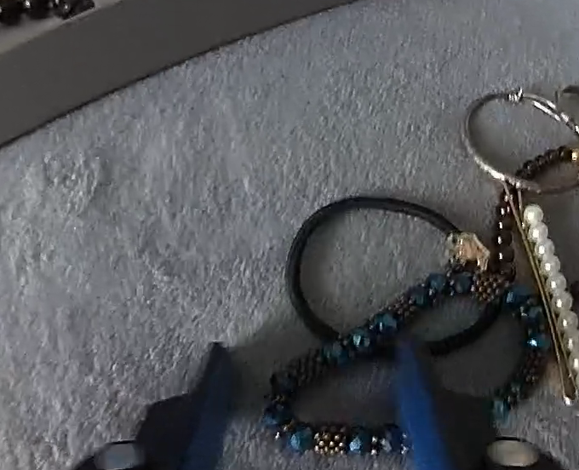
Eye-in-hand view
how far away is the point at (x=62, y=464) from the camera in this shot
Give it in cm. Approximately 10.8 cm.
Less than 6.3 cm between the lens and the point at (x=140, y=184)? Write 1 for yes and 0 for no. 0
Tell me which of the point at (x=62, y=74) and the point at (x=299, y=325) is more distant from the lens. The point at (x=62, y=74).
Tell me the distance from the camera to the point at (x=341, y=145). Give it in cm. Approximately 16.0 cm.
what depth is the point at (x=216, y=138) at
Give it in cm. Approximately 16.1 cm.
